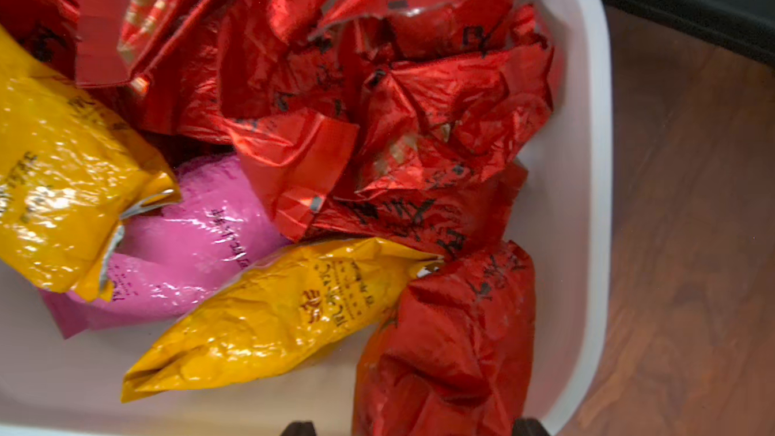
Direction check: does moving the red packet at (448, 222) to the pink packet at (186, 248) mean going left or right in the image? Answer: left
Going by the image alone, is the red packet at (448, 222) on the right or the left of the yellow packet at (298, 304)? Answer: right
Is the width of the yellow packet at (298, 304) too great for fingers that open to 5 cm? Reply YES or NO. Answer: NO
